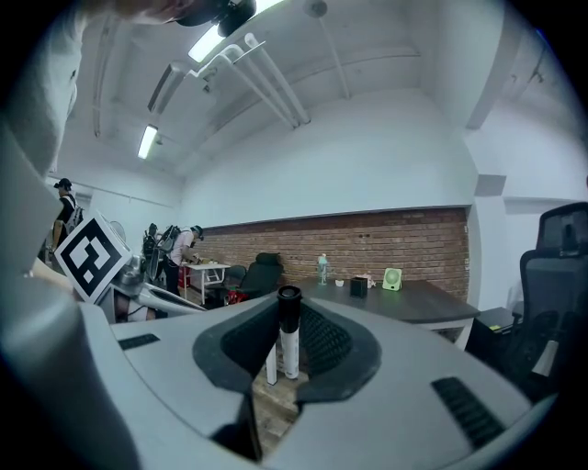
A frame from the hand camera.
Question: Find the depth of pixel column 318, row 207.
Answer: 1.45 m

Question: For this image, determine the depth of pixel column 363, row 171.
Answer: 1.26 m

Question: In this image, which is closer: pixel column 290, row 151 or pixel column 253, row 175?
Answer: pixel column 290, row 151

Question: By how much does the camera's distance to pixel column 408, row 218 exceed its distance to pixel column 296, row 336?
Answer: 1.01 m

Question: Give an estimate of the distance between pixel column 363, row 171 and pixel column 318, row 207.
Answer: 0.61 m

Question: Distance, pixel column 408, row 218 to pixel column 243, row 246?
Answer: 2.19 m

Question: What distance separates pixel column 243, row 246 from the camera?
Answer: 2.12 m

